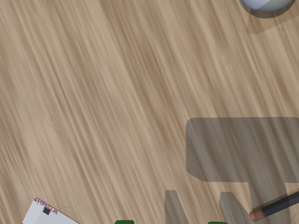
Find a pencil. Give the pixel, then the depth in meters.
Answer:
[293, 198], 0.249 meters

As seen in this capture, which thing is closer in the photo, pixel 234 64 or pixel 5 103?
pixel 234 64

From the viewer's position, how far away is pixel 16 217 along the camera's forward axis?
292 millimetres

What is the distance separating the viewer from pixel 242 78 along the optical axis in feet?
0.827

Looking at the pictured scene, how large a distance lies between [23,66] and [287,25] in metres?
0.196

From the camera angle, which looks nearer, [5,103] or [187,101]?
[187,101]

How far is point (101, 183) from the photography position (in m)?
0.277

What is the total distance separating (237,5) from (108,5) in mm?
92

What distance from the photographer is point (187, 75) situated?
0.258 meters

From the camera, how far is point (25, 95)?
0.279m

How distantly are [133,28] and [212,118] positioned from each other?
8.7cm

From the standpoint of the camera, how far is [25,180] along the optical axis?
0.943ft

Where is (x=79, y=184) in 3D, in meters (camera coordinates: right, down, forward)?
(-0.055, 0.058, 0.280)

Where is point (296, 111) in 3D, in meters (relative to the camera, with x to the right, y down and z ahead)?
(0.101, 0.000, 0.249)

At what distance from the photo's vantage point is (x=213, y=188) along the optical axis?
0.865 ft

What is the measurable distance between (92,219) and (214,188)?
0.099 meters

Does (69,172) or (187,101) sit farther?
(69,172)

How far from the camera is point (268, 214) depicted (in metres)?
0.253
